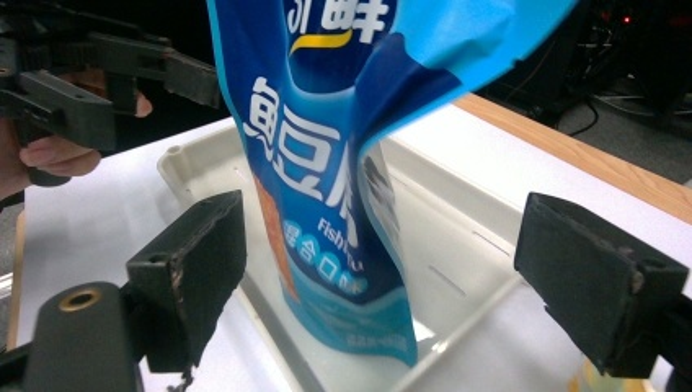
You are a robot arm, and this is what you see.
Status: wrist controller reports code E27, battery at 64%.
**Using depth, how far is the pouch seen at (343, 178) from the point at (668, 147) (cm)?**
My estimate is 176.1 centimeters.

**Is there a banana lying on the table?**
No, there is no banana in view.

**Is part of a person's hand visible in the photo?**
Yes, part of a hand is visible at the left edge.

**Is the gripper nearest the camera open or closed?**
It is open.

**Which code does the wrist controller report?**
E27

